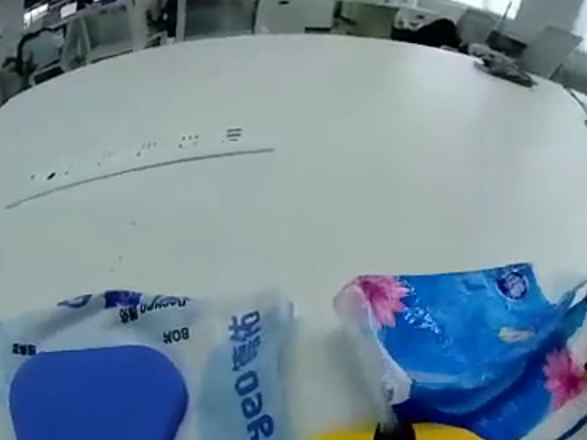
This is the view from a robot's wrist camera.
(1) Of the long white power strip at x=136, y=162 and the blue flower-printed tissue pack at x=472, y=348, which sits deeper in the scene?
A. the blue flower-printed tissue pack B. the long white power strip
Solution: B.
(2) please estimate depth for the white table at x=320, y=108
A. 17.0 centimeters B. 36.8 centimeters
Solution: B.
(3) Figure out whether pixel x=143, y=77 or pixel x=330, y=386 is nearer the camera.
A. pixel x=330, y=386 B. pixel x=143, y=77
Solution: A.
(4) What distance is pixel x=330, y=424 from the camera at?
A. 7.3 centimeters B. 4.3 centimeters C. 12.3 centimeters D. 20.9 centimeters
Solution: C.
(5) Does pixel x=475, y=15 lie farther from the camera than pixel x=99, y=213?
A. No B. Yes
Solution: B.
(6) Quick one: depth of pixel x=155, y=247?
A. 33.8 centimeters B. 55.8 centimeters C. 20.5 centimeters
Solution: C.
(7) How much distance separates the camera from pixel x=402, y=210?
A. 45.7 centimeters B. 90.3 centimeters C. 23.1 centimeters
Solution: C.
